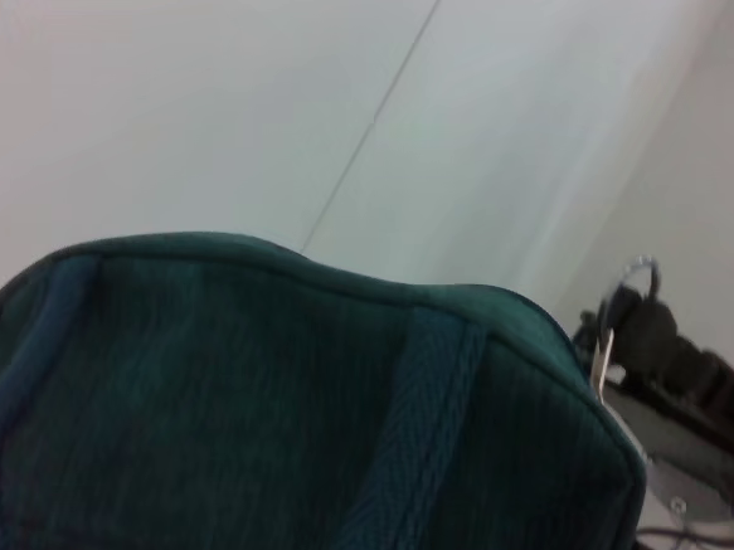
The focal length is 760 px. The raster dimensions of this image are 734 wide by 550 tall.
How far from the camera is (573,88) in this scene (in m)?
1.049

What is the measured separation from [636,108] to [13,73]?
1.168 meters

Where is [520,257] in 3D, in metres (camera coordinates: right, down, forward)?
(0.243, -0.028, 1.214)

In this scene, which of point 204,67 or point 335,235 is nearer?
point 204,67

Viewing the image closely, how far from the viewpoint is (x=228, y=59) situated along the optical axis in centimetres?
50.9

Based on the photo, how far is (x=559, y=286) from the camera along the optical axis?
4.917ft

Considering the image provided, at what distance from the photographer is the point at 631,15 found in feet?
3.608

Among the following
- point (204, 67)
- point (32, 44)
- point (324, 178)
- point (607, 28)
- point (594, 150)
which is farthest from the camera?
point (594, 150)

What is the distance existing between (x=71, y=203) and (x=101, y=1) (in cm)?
11.9

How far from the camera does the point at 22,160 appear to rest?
16.60 inches

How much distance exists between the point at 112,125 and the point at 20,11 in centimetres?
8.9

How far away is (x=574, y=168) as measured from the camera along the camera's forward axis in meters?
1.225

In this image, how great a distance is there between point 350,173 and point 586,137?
2.045 feet

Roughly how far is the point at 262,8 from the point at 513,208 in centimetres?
63.7

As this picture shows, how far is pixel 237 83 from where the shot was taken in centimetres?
52.6

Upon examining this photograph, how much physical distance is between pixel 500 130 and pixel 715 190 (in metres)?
0.775

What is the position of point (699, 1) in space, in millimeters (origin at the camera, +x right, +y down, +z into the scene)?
(582, -480, 1355)

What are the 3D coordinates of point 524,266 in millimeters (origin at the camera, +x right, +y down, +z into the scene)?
(256, -14, 1248)

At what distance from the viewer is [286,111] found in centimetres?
58.2

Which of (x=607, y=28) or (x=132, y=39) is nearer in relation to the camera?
(x=132, y=39)

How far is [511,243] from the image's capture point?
115.0 cm

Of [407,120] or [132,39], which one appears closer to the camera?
[132,39]

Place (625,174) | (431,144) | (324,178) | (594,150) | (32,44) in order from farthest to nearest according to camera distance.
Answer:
(625,174) → (594,150) → (431,144) → (324,178) → (32,44)
